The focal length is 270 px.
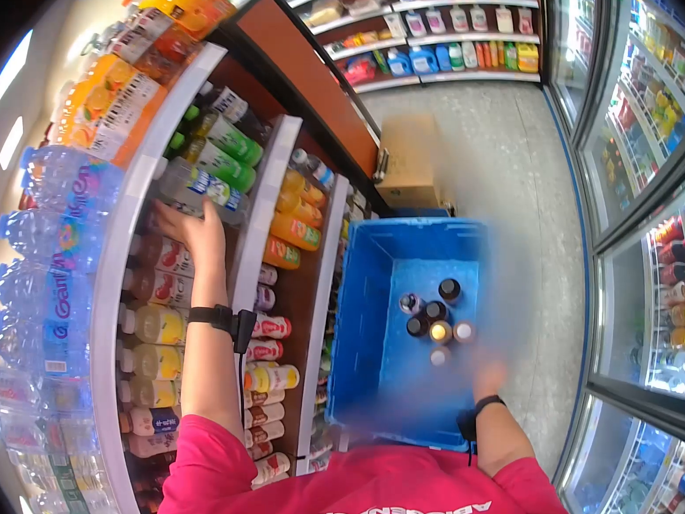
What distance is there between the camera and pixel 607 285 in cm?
77.3

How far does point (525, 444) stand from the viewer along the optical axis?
0.254 meters

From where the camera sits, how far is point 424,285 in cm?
92.2

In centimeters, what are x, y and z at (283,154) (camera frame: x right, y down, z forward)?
(-13.2, -23.0, 56.3)

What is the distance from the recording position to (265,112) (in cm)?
59.7

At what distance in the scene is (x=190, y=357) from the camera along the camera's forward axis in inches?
12.21

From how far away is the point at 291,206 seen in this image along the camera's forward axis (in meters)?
0.713

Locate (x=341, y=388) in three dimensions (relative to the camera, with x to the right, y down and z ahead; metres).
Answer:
(-0.007, 0.384, 0.726)

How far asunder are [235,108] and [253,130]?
3.04 inches

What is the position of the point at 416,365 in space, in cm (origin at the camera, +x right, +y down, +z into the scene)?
(26.4, 38.7, 89.1)

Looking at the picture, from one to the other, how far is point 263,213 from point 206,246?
19.0cm

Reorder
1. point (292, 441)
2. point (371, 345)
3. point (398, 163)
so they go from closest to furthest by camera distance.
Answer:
point (292, 441) < point (371, 345) < point (398, 163)

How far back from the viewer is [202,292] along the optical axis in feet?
1.157

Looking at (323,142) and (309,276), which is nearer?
(323,142)

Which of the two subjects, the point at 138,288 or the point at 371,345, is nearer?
the point at 138,288

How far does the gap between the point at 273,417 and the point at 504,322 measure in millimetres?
1100

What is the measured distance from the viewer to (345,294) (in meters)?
0.763

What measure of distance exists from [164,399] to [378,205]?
3.228ft

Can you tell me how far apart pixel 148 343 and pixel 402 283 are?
0.841 meters

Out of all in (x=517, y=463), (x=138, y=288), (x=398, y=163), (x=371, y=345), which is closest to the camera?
(x=517, y=463)

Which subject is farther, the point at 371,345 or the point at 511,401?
the point at 511,401

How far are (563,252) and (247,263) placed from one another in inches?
58.44

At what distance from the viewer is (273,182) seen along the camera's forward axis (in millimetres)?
550
